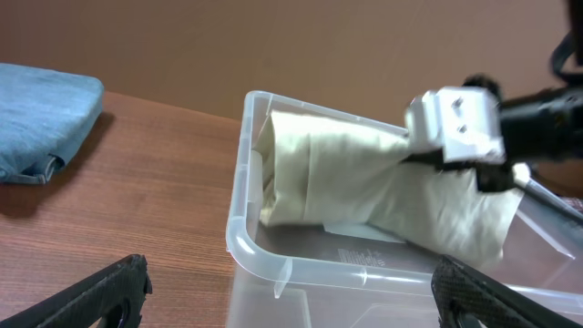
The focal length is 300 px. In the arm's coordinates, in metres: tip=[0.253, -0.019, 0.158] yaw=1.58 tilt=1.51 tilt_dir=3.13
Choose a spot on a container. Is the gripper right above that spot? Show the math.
Container: at (321, 278)
Where the gripper would land: below the picture
Gap right in the picture: about 0.030 m
Gap up in the picture: about 0.041 m
Picture right, in the arm's axes = (cos(yaw), sin(yaw)) = (cos(1.58), sin(1.58)) = (-0.009, 1.000)
Picture up, in the arm's axes = (-sin(yaw), cos(yaw)) = (-1.000, -0.009)
Move = gap right * picture right + gap up * picture up = 0.030 * (-0.009, 1.000) + 0.041 * (-1.000, -0.009) = (-0.041, 0.030) m
Target = tip + move = (0.253, -0.019) + (-0.041, 0.030) = (0.212, 0.011) m
Length of the move = sqrt((-0.041)^2 + 0.030^2) = 0.051 m
Lined up (within 0.02 m)? 0.051 >= 0.02, so no
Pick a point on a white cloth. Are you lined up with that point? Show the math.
White cloth: at (337, 178)
Where the gripper would land: below the picture
Gap right in the picture: about 0.070 m
Gap up in the picture: about 0.197 m
Picture right, in the arm's axes = (cos(yaw), sin(yaw)) = (cos(1.58), sin(1.58)) = (-0.009, 1.000)
Picture up, in the arm's axes = (-sin(yaw), cos(yaw)) = (-1.000, -0.009)
Move = gap right * picture right + gap up * picture up = 0.070 * (-0.009, 1.000) + 0.197 * (-1.000, -0.009) = (-0.198, 0.068) m
Target = tip + move = (0.253, -0.019) + (-0.198, 0.068) = (0.055, 0.049) m
Length of the move = sqrt((-0.198)^2 + 0.068^2) = 0.209 m
Lined up (within 0.02 m)? 0.209 >= 0.02, so no
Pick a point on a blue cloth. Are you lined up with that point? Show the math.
Blue cloth: at (49, 98)
Where the gripper would land: below the picture
Gap right in the picture: about -0.292 m
Gap up in the picture: about 0.307 m
Picture right, in the arm's axes = (cos(yaw), sin(yaw)) = (cos(1.58), sin(1.58)) = (-0.009, 1.000)
Picture up, in the arm's axes = (-sin(yaw), cos(yaw)) = (-1.000, -0.009)
Move = gap right * picture right + gap up * picture up = -0.292 * (-0.009, 1.000) + 0.307 * (-1.000, -0.009) = (-0.304, -0.295) m
Target = tip + move = (0.253, -0.019) + (-0.304, -0.295) = (-0.051, -0.314) m
Length of the move = sqrt((-0.304)^2 + (-0.295)^2) = 0.424 m
Lined up (within 0.02 m)? 0.424 >= 0.02, so no
